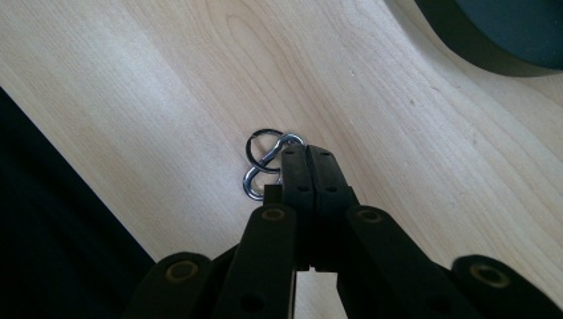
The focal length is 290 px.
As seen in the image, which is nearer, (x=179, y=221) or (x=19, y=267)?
(x=179, y=221)

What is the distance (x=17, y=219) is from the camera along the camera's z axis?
0.23 meters

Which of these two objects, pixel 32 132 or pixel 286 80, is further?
pixel 32 132

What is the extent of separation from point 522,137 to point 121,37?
0.833 ft

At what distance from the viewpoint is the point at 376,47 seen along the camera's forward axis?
0.17 metres

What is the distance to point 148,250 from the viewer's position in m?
0.19

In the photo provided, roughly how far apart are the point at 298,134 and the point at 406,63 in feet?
0.26

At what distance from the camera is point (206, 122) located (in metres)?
0.18

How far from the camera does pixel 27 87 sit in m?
0.18

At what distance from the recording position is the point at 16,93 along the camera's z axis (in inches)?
7.03

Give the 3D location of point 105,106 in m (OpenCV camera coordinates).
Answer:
(-0.109, -0.033, 0.179)

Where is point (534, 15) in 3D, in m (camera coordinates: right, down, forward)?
(0.147, -0.083, 0.167)

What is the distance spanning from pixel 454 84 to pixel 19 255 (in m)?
0.34

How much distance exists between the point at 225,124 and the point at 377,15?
11.2 cm

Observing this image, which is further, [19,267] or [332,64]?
[19,267]

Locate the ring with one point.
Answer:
(263, 162)

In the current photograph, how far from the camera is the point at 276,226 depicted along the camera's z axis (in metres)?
0.07

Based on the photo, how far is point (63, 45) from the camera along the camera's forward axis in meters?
0.17
